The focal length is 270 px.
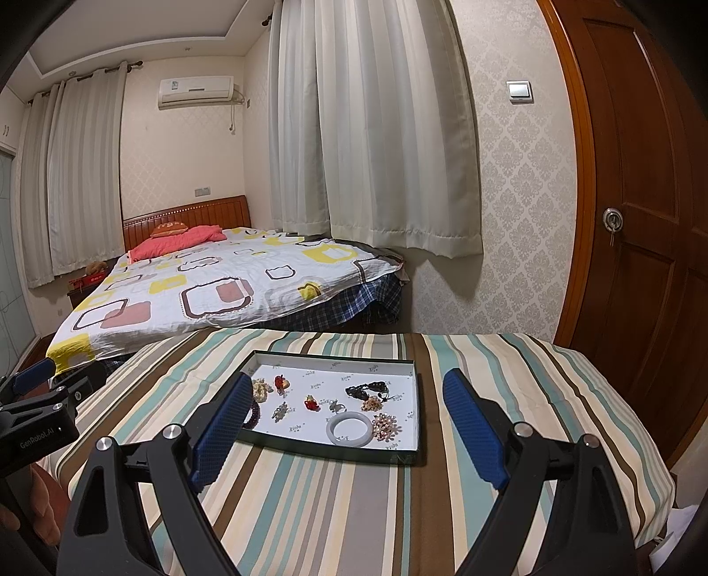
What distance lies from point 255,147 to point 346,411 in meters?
2.693

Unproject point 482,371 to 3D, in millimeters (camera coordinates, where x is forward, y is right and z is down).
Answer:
(478, 271, 134)

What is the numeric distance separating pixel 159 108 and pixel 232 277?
2504 millimetres

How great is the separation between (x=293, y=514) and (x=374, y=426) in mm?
183

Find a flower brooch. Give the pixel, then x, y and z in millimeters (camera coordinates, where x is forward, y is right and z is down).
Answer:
(386, 426), at (380, 62, 187)

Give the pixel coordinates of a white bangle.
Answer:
(350, 428)

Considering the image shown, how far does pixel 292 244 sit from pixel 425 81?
1.139m

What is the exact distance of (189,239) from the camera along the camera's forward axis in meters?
1.979

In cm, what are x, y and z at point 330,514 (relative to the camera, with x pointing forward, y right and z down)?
(24.9, -1.8, 24.9)

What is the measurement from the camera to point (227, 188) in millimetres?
2568

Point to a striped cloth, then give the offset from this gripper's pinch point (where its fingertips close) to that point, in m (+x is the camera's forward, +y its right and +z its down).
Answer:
(354, 510), offset (0.125, 0.010, 0.209)

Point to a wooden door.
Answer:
(642, 222)

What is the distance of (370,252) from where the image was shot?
1.253 m

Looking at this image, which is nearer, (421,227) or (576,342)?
(576,342)

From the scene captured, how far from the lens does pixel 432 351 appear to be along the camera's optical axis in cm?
55.8

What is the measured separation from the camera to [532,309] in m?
0.779

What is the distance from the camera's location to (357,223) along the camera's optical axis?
125.0cm

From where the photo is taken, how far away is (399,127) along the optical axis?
91.8 centimetres

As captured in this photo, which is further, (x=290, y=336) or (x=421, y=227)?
(x=421, y=227)

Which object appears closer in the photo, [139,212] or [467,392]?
[467,392]

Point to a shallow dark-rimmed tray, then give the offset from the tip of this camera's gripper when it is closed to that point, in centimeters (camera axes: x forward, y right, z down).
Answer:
(401, 459), offset (17.8, 7.1, 16.6)

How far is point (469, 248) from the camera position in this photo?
874mm
